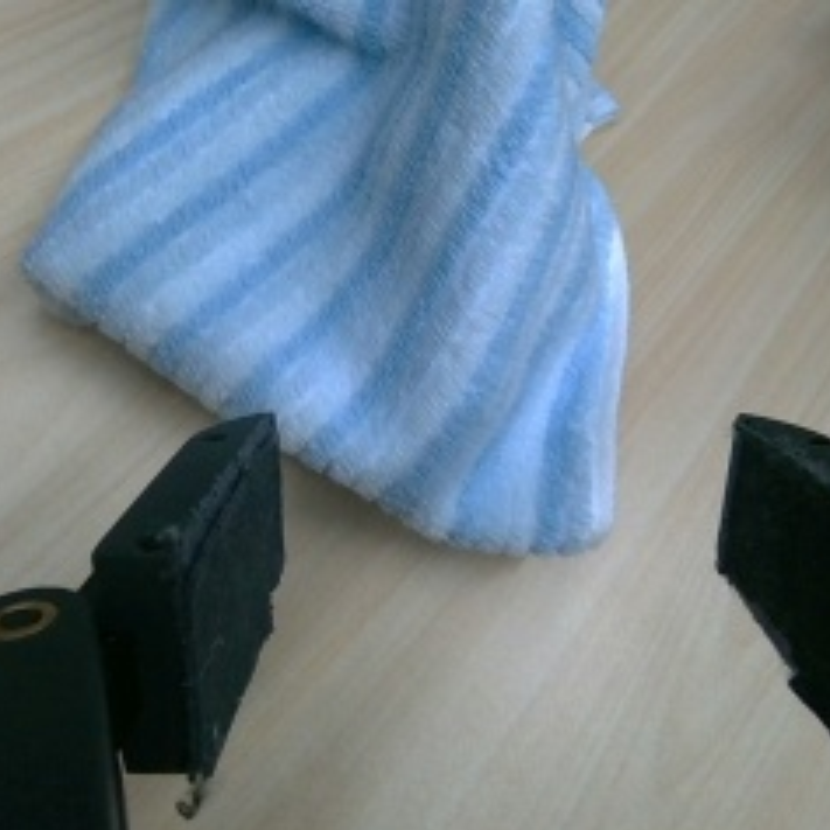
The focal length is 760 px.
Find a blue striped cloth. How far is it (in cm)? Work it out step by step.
Position in the image: (330, 225)
Edge pixels: (29, 276), (625, 276)
Apparent span = 625 − 29 = 596 px
Real span ≈ 13.7 cm
Distance from the camera = focal length × real span / apparent span = 760 × 13.7 / 596 = 17.5 cm
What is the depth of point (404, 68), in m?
0.167
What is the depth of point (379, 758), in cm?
16.3
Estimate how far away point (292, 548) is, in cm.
17.3
